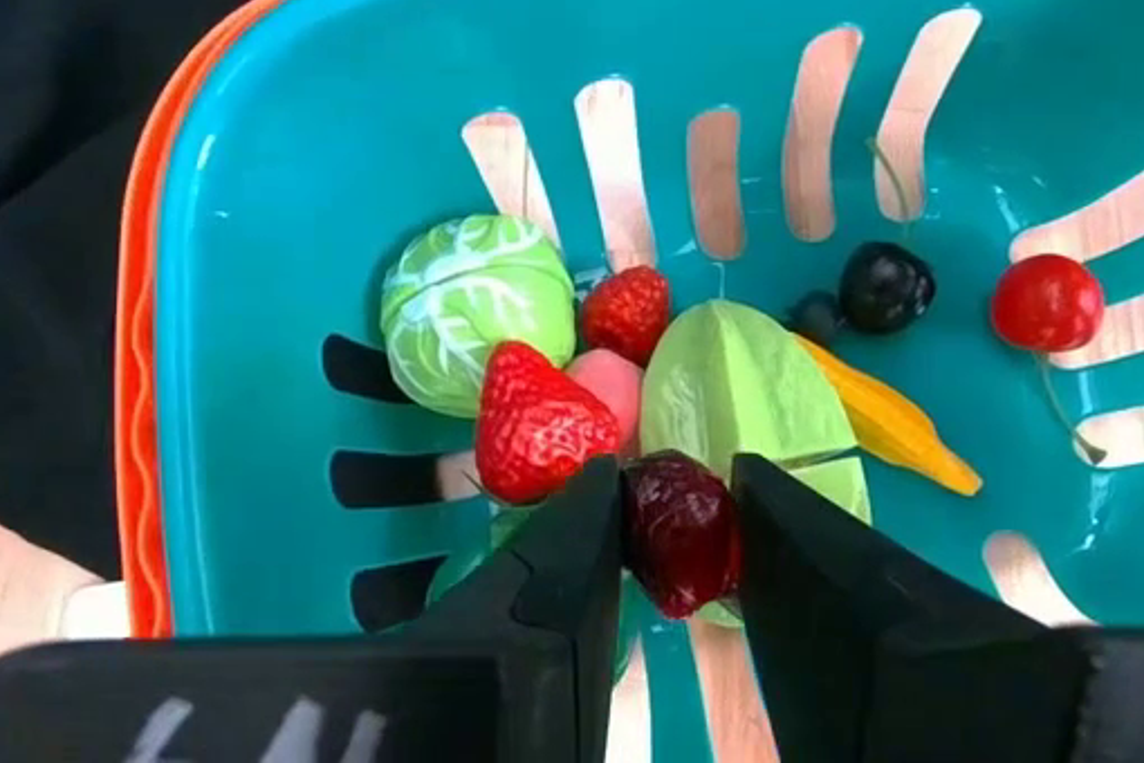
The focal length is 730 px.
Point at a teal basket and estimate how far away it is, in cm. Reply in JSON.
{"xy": [1131, 59], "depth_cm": 15.9}
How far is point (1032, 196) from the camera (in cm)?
19.8
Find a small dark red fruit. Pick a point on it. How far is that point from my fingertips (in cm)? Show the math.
Where the fingertips would meet: pixel (687, 485), depth ≈ 10.9 cm
Small dark red fruit: pixel (1046, 304), depth ≈ 18.3 cm
Ahead = object depth − fingertip depth = 18.3 − 10.9 = 7.4 cm
Right of the fingertips ≈ 9.8 cm
Down from the fingertips ≈ -3.3 cm
Straight-line distance = √(ahead² + right² + down²) = √(7.4² + 9.8² + (-3.3)²) = 12.7 cm
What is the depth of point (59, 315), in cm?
19.9
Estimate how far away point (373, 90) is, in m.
0.139
